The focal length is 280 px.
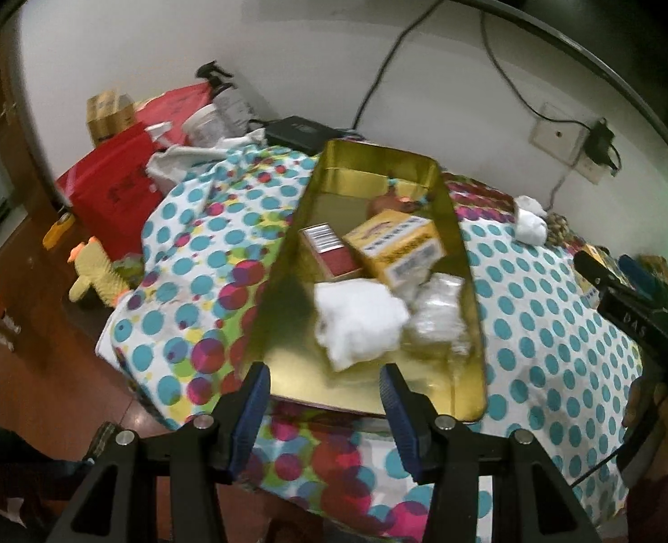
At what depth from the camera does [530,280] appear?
294 mm

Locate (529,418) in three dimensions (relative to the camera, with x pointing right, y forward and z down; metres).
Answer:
(0.182, 0.179, 0.129)

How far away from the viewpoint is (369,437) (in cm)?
17.0

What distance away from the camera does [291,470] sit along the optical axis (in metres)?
0.150

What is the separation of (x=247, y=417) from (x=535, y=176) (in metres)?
0.557

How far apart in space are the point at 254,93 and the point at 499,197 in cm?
50.5

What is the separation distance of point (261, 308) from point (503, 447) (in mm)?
158

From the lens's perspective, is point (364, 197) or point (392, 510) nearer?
point (392, 510)

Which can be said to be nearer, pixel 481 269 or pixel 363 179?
pixel 481 269

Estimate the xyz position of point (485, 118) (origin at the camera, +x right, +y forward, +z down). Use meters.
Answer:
(0.255, 0.365, -0.263)

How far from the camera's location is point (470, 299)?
0.652 ft

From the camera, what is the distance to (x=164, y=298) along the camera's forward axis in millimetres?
227

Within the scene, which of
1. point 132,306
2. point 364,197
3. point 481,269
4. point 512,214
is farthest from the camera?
point 512,214

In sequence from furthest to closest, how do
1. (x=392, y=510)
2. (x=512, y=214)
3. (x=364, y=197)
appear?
(x=512, y=214)
(x=364, y=197)
(x=392, y=510)

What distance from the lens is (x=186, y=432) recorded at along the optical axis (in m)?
0.063

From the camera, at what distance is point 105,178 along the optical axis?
26.0cm

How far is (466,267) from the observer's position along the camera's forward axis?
8.57 inches

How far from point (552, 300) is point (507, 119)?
11.82 inches

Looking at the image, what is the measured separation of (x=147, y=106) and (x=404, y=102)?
52.1 centimetres

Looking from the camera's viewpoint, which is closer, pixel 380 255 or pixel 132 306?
pixel 380 255

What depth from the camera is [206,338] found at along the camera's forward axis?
0.679 feet

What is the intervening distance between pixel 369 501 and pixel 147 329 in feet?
0.754

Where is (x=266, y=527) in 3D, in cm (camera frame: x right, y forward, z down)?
(-16.5, 45.4, 63.6)
